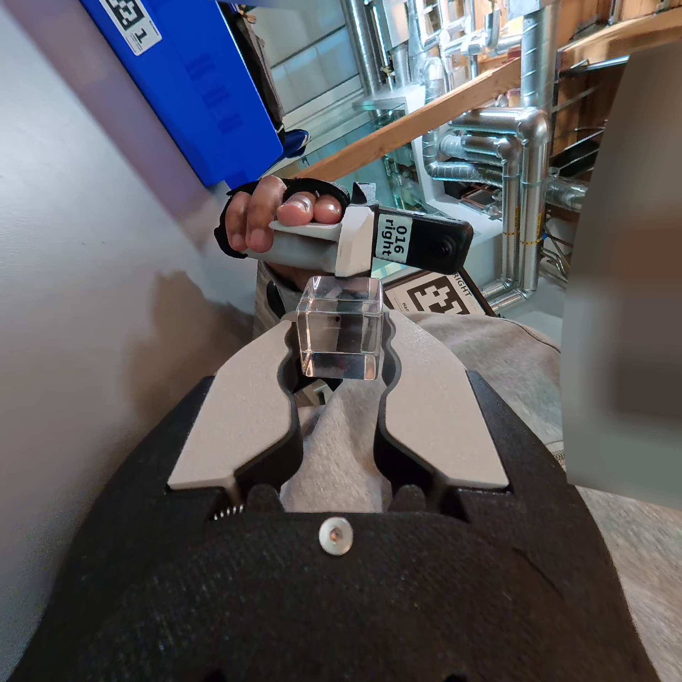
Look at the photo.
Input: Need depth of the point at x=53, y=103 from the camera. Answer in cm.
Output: 15.7 centimeters.
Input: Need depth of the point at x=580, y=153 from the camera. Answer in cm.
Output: 247.8 centimeters.
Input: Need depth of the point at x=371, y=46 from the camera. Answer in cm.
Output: 492.4 centimeters.
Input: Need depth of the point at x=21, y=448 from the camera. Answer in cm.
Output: 8.3 centimeters.
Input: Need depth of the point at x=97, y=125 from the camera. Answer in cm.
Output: 18.8 centimeters.
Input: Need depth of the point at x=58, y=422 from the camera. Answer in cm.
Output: 9.5 centimeters.
